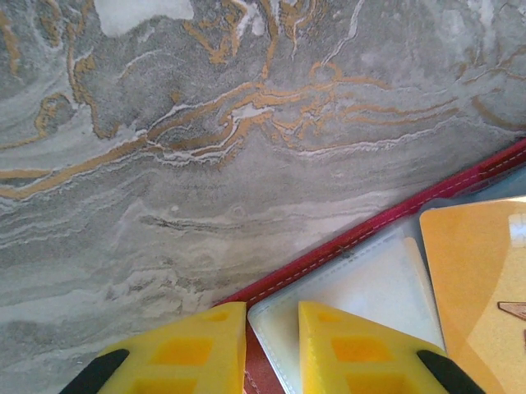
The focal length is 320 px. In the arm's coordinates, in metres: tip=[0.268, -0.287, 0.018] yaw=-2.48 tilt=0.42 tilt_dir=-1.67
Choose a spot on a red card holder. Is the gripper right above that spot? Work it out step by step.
Red card holder: pixel (261, 381)
Where the gripper would land: (269, 315)
Gap right in the image: about -0.003 m
Gap up in the image: about -0.022 m
Image right, in the arm's axes = (cos(yaw), sin(yaw)) = (cos(-2.48), sin(-2.48)) = (-0.789, -0.614)
Image up, in the arm's axes = (-sin(yaw), cos(yaw)) = (0.614, -0.789)
Move = gap right * image right + gap up * image up = -0.003 * (-0.789, -0.614) + (-0.022) * (0.614, -0.789) = (-0.011, 0.019) m
New position = tip + move = (0.268, -0.287) + (-0.011, 0.019) = (0.257, -0.268) m
Distance to move = sqrt((-0.011)^2 + 0.019^2) = 0.022 m
Lined up (within 0.02 m)? 0.022 >= 0.02, so no
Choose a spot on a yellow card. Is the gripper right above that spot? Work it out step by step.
Yellow card: pixel (473, 241)
Where the gripper would land: (269, 315)
Gap right in the image: about 0.057 m
Gap up in the image: about 0.021 m
Image right, in the arm's axes = (cos(yaw), sin(yaw)) = (cos(-2.48), sin(-2.48)) = (-0.789, -0.614)
Image up, in the arm's axes = (-sin(yaw), cos(yaw)) = (0.614, -0.789)
Move = gap right * image right + gap up * image up = 0.057 * (-0.789, -0.614) + 0.021 * (0.614, -0.789) = (-0.032, -0.052) m
New position = tip + move = (0.268, -0.287) + (-0.032, -0.052) = (0.236, -0.339) m
Distance to move = sqrt((-0.032)^2 + (-0.052)^2) = 0.061 m
Lined up (within 0.02 m)? 0.061 >= 0.02, so no
